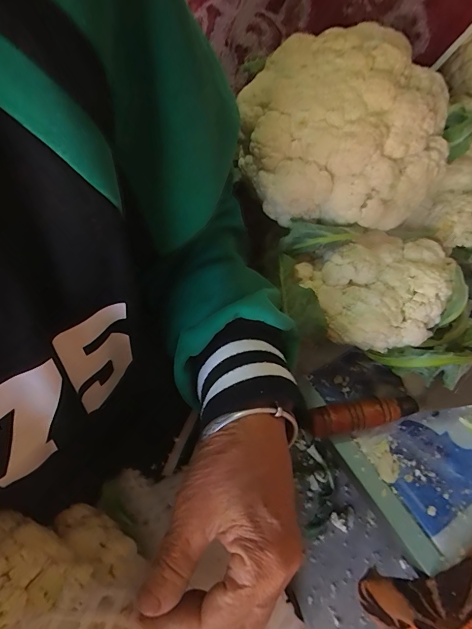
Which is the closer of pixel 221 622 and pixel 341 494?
pixel 221 622

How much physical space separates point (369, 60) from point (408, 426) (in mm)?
329

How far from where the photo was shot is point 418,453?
1.175ft

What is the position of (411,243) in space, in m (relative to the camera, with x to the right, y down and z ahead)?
(0.159, -0.065, 0.332)

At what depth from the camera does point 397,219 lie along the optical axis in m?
0.324

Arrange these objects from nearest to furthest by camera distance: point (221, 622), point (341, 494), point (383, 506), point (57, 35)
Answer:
1. point (57, 35)
2. point (221, 622)
3. point (383, 506)
4. point (341, 494)

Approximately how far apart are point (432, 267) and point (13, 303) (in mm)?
307

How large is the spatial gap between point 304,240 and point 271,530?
220 mm

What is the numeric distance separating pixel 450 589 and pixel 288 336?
0.252 metres

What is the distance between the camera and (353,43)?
28.3cm

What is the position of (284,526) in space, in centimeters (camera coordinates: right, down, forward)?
(2.4, 10.6, 18.1)

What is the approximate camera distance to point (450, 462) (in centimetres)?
35.5

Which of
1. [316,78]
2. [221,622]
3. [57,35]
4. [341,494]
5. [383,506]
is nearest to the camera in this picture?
[57,35]

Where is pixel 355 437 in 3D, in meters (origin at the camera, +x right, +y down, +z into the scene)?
(0.120, 0.123, 0.364)

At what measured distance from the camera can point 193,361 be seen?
238 millimetres

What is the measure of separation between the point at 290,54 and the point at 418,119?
0.404ft

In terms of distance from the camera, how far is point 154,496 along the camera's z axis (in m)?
0.275

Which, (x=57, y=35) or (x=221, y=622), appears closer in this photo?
(x=57, y=35)

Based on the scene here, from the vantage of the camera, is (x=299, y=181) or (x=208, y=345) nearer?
(x=208, y=345)

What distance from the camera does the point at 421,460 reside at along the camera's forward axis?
35.5 centimetres

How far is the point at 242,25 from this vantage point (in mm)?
361

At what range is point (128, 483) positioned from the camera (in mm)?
273

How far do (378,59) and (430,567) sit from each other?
420 mm
